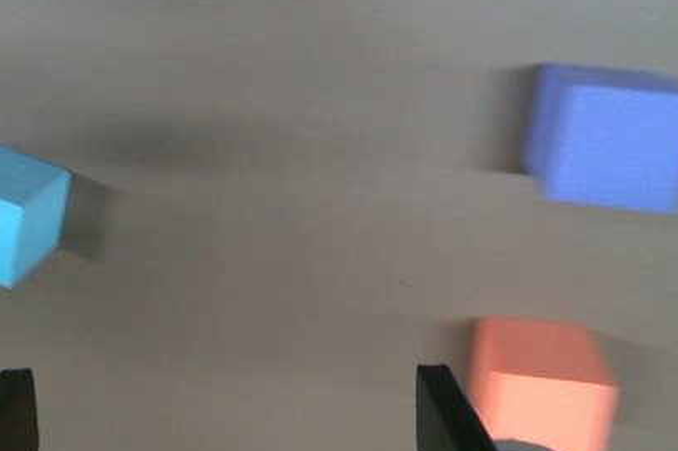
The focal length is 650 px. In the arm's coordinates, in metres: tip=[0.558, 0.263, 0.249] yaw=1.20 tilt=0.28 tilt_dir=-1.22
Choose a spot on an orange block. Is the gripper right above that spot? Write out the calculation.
Orange block: pixel (541, 383)
Going straight down, the gripper lands at: (334, 120)
Error right in the picture ≈ 0.125 m
Error up in the picture ≈ -0.132 m
Picture right, in the arm's axes = (cos(yaw), sin(yaw)) = (cos(1.20), sin(1.20)) = (0.362, 0.932)
Picture up, in the arm's axes = (-sin(yaw), cos(yaw)) = (-0.932, 0.362)
Move = error right × picture right + error up × picture up = 0.125 × (0.362, 0.932) + (-0.132) × (-0.932, 0.362) = (0.168, 0.069) m
New position = tip + move = (0.558, 0.263) + (0.168, 0.069) = (0.726, 0.332) m
Length of the move = √(0.168² + 0.069²) = 0.182 m
Lined up (within 0.02 m)? 0.182 ≥ 0.02, so no
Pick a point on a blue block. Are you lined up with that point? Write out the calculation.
Blue block: pixel (0, 199)
Going straight down, the gripper lands at: (334, 120)
Error right in the picture ≈ -0.196 m
Error up in the picture ≈ -0.043 m
Picture right, in the arm's axes = (cos(yaw), sin(yaw)) = (cos(1.20), sin(1.20)) = (0.362, 0.932)
Picture up, in the arm's axes = (-sin(yaw), cos(yaw)) = (-0.932, 0.362)
Move = error right × picture right + error up × picture up = -0.196 × (0.362, 0.932) + (-0.043) × (-0.932, 0.362) = (-0.031, -0.198) m
New position = tip + move = (0.558, 0.263) + (-0.031, -0.198) = (0.527, 0.065) m
Length of the move = √((-0.031)² + (-0.198)²) = 0.200 m
Lined up (within 0.02 m)? 0.200 ≥ 0.02, so no
